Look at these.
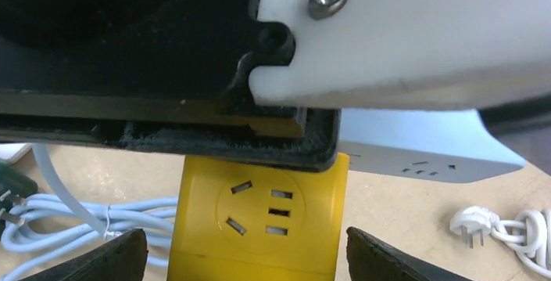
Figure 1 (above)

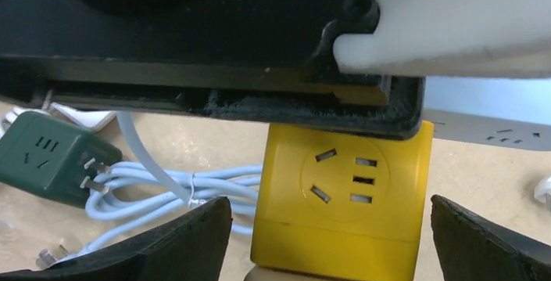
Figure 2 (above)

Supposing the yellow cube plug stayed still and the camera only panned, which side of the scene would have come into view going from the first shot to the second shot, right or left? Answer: Left
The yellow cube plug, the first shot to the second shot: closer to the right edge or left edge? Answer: Right edge
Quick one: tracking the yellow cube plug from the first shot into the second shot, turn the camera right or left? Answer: Right
